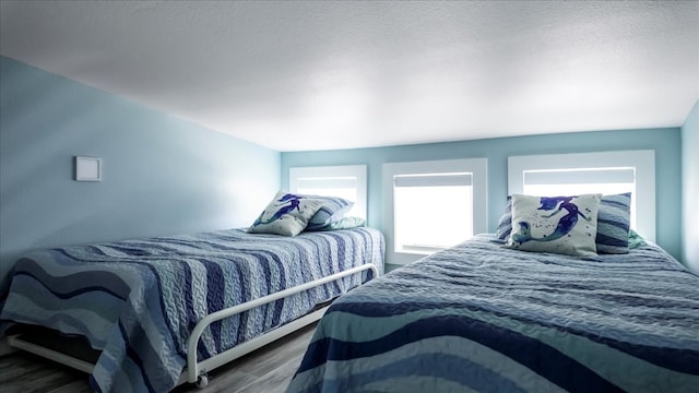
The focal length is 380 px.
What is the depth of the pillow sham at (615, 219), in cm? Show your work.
Opposite edges: (613, 194), (612, 254)
Actual span ≈ 31.4 cm
Span in the image = √((613 − 612)² + (254 − 194)²) = 60 px
Distance = focal length × actual span ÷ span in the image = 380 × 31.4 ÷ 60 = 198.9 cm
